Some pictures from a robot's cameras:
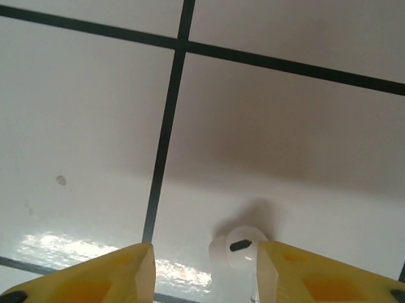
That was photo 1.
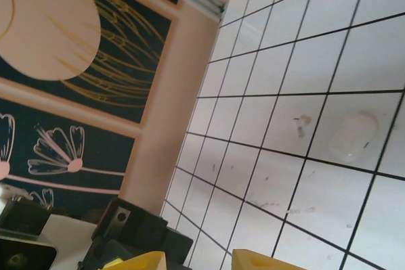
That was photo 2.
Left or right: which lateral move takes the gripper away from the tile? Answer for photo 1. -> right
